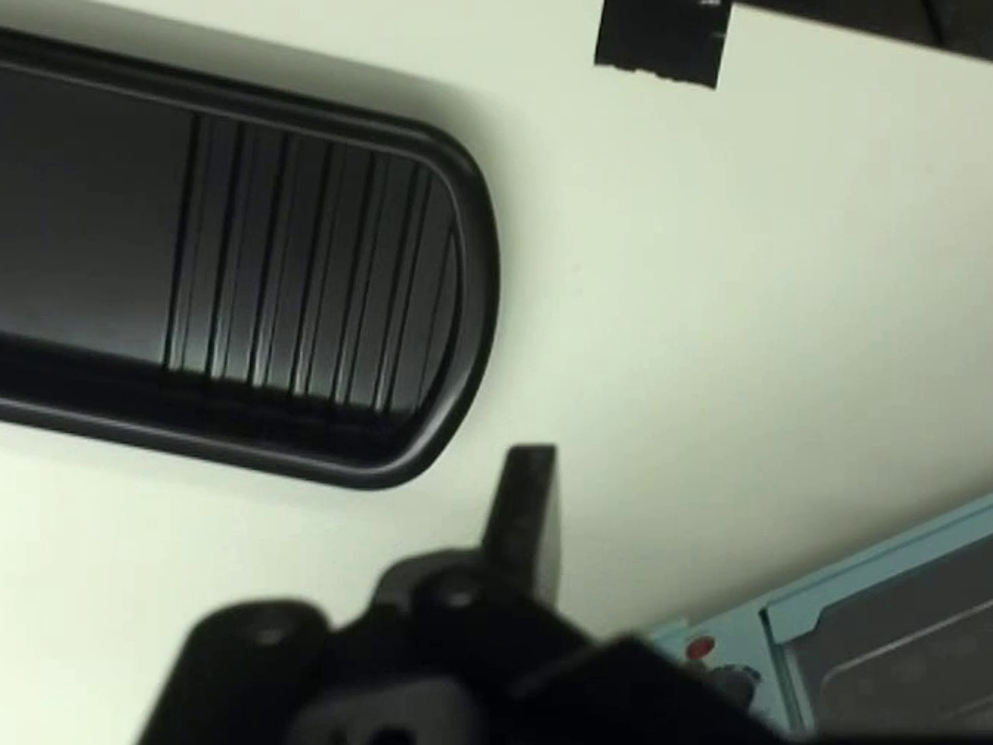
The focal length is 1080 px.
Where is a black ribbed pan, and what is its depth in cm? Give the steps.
Location: (161, 256)
Edges: (112, 439), (195, 74)
Apparent size = sqrt((195 - 112)**2 + (439 - 74)**2) = 374 px
Real size ~ 14.8 cm
Distance from the camera = focal length * real size / apparent size = 1080 * 14.8 / 374 = 42.7 cm
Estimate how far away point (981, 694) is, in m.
0.371
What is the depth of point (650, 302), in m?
0.450
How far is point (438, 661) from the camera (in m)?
0.108
